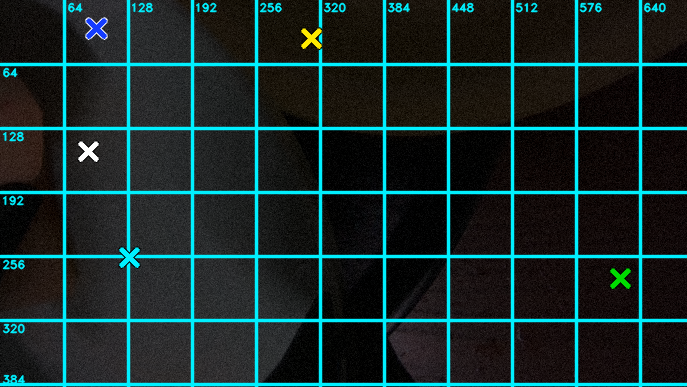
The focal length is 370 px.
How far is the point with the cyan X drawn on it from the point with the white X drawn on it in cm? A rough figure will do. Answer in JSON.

{"estimate_cm": 4}

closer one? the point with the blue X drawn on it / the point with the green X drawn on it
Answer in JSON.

{"estimate": "point with the blue X drawn on it"}

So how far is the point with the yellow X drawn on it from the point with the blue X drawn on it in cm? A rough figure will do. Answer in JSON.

{"estimate_cm": 6}

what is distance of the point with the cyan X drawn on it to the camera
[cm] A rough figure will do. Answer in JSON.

{"estimate_cm": 13}

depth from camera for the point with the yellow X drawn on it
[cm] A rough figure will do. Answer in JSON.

{"estimate_cm": 12}

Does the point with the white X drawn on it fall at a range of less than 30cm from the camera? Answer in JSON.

{"estimate": true}

